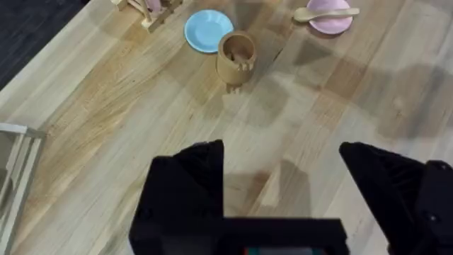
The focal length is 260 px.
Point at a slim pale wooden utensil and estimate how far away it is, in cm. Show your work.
Location: (304, 14)
Edge pixels: (294, 15), (356, 15)
Apparent size = 356 - 294 = 62 px
Physical size ≈ 10.7 cm
Distance = focal length · physical size / apparent size = 260 · 10.7 / 62 = 44.9 cm
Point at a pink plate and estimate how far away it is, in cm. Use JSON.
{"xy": [329, 25], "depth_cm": 43.3}
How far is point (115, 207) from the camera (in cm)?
34.8
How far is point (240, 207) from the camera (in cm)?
35.5
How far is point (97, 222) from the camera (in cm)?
34.1
